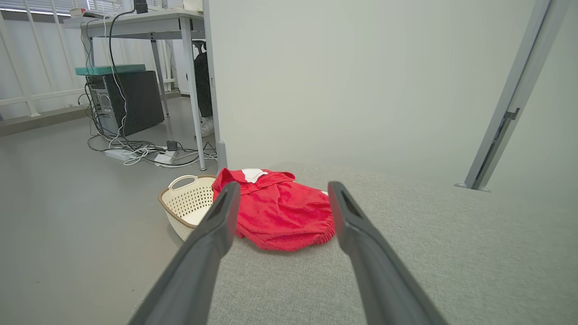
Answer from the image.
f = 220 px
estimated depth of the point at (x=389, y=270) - 6.3cm
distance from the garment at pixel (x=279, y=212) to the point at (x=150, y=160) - 147.9cm
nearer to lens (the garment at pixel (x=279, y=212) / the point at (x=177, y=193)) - the garment at pixel (x=279, y=212)
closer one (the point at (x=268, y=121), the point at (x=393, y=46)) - the point at (x=393, y=46)
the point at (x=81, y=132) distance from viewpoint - 183.8cm
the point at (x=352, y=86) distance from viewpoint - 74.0cm
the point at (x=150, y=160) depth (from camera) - 145.6cm
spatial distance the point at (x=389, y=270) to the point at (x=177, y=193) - 91.7cm
